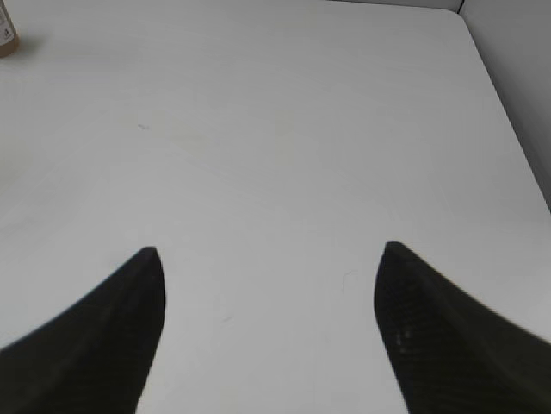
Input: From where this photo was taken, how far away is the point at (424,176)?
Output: 42.0 cm
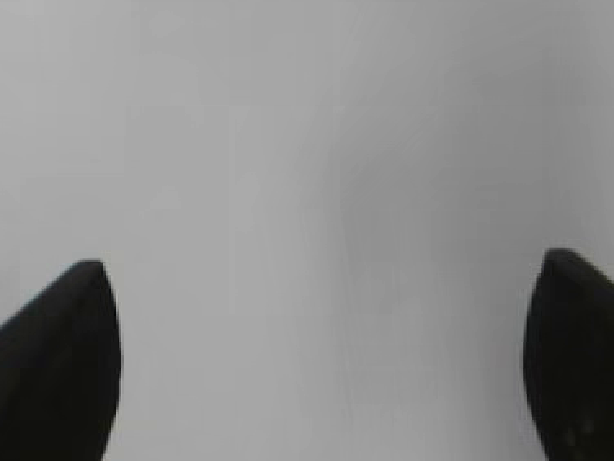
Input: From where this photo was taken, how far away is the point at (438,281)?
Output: 34.3 cm
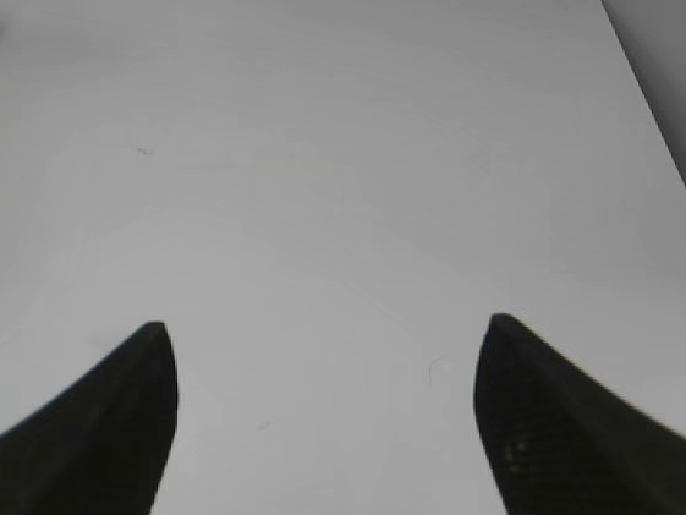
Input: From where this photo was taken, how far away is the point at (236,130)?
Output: 45.2 cm
